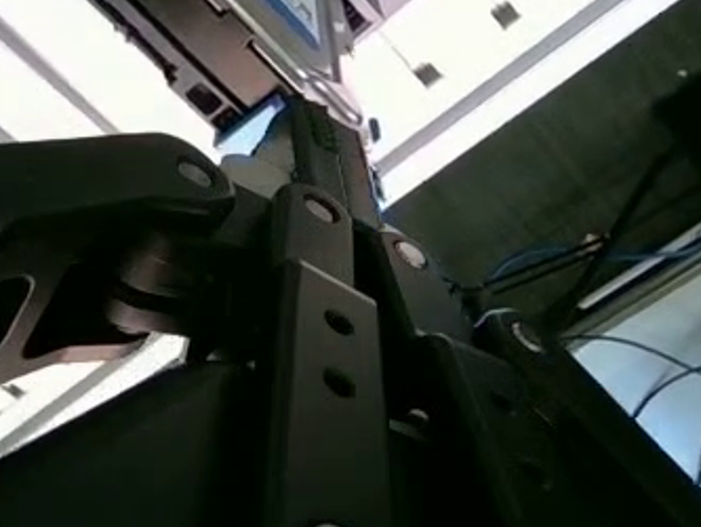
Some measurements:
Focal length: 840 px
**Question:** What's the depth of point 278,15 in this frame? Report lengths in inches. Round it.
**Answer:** approximately 8 inches

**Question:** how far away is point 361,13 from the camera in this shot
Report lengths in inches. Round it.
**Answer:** approximately 12 inches

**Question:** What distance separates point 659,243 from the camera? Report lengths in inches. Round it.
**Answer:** approximately 57 inches

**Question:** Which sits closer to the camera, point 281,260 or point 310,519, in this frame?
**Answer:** point 310,519

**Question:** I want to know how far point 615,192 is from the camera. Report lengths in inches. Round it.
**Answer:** approximately 55 inches

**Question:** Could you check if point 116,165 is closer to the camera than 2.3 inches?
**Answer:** no

